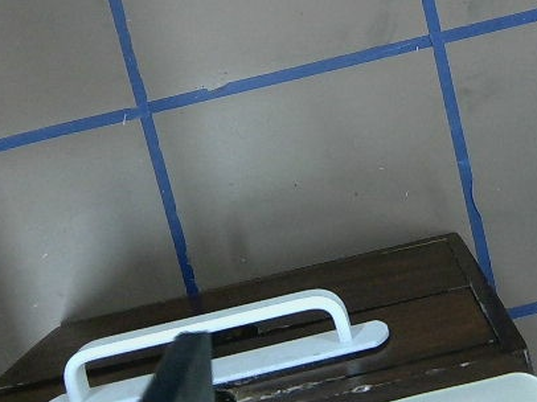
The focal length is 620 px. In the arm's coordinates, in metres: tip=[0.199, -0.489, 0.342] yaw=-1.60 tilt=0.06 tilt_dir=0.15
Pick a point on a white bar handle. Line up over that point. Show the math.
White bar handle: at (308, 300)
Going straight down, the gripper lands at: (369, 166)
Offset right in the image ≈ -0.038 m
Offset up in the image ≈ -0.056 m
Image right, in the arm's axes = (cos(yaw), sin(yaw)) = (cos(-1.60), sin(-1.60)) = (-0.029, -1.000)
Image up, in the arm's axes = (-sin(yaw), cos(yaw)) = (1.000, -0.029)
Move = offset right * image right + offset up * image up = -0.038 * (-0.029, -1.000) + (-0.056) * (1.000, -0.029) = (-0.055, 0.040) m
New position = tip + move = (0.199, -0.489) + (-0.055, 0.040) = (0.144, -0.449) m
Length of the move = sqrt((-0.055)^2 + 0.040^2) = 0.068 m
Lined up before moving (within 0.02 m)? 0.068 >= 0.02, so no
